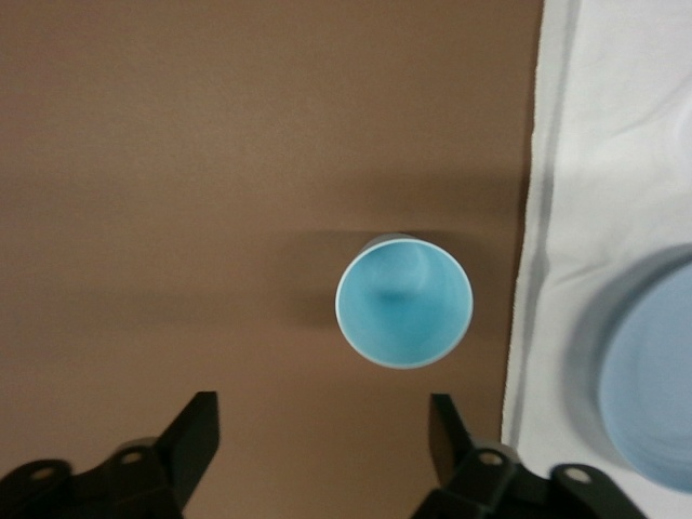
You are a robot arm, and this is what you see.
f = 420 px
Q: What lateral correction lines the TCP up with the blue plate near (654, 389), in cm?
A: 25.0 centimeters right.
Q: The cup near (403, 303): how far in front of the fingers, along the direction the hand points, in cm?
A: 15.5 centimeters.
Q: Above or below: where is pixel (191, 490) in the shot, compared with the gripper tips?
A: Below.
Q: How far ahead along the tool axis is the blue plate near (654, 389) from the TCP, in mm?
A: 159 millimeters.
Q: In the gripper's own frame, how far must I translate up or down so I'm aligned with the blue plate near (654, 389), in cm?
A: 5.1 centimeters down.
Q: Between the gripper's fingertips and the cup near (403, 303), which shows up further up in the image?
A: The cup near (403, 303).
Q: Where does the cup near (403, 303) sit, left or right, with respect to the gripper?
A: Right.
